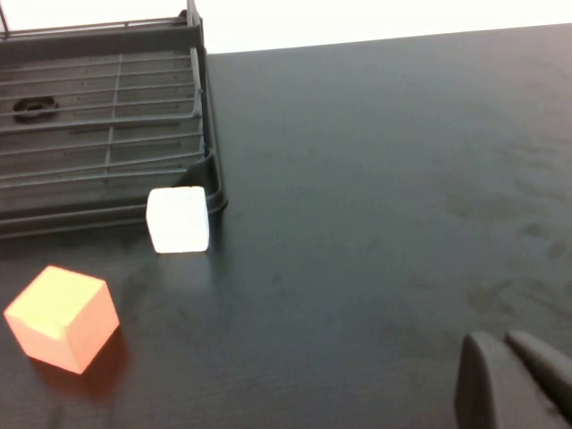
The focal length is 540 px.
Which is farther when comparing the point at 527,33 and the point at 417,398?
the point at 527,33

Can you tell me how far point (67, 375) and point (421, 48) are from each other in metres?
0.524

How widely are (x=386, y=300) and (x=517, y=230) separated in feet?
0.410

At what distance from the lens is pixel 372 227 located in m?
0.397

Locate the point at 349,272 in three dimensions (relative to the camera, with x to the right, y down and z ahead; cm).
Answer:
(4.4, 3.0, 36.2)

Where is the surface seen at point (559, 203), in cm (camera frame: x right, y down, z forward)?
(21.0, -1.8, 41.9)

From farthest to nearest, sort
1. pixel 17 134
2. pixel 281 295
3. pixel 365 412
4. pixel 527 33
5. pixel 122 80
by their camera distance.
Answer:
pixel 527 33 → pixel 122 80 → pixel 17 134 → pixel 281 295 → pixel 365 412

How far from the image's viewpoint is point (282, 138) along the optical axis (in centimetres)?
48.9

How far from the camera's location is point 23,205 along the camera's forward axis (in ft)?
1.316

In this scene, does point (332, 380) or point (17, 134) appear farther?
point (17, 134)

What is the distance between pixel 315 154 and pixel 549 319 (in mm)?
226

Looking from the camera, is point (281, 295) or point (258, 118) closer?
point (281, 295)

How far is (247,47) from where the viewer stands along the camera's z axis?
670 mm

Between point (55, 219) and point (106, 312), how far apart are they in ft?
0.365

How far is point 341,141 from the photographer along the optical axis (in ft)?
1.592

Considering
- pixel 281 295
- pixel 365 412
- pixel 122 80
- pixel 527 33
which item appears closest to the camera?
pixel 365 412

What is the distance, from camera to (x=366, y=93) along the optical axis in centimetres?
55.4

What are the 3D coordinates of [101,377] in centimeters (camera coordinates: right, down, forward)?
(-10.1, 8.3, 30.0)

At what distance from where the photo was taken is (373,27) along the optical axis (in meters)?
0.682

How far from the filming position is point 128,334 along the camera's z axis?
323mm

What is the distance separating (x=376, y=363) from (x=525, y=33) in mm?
540

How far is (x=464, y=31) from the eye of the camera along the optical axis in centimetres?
67.6

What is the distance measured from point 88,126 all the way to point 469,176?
333 millimetres
